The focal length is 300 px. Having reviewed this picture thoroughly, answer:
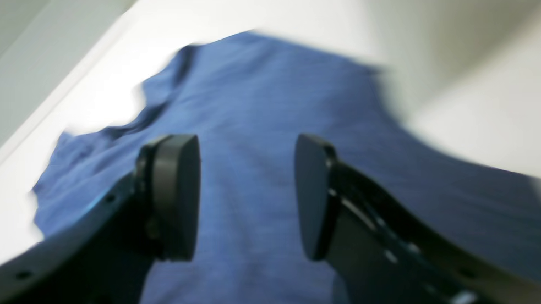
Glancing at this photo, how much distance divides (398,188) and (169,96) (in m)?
0.300

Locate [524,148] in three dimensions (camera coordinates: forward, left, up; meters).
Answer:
(0.205, -0.170, 0.002)

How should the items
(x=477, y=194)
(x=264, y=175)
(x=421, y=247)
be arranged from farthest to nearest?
(x=264, y=175) → (x=477, y=194) → (x=421, y=247)

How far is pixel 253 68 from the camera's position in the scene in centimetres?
34.8

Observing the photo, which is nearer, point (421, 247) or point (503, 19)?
point (421, 247)

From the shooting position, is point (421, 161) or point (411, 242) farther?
point (421, 161)

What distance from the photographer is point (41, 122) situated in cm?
55.9

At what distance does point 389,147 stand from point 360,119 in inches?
1.47

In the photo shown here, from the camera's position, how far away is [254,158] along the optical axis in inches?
11.73

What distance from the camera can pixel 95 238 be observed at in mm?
64

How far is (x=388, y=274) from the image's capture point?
6.5cm

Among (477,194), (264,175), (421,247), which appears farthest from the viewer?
(264,175)

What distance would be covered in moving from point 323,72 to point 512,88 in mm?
150

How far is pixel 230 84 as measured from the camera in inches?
13.93

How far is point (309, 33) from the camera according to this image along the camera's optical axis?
1.107 feet

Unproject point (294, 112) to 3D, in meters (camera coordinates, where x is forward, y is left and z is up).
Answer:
(0.299, -0.023, 0.038)

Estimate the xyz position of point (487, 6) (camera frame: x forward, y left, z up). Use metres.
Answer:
(0.259, -0.180, 0.121)

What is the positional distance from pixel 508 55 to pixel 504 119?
2.19 inches

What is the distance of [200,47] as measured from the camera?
415 mm

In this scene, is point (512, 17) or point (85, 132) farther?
point (85, 132)

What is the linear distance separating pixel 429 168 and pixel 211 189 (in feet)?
0.639

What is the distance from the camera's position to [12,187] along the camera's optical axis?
19.79 inches

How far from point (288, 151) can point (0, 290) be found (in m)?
0.247
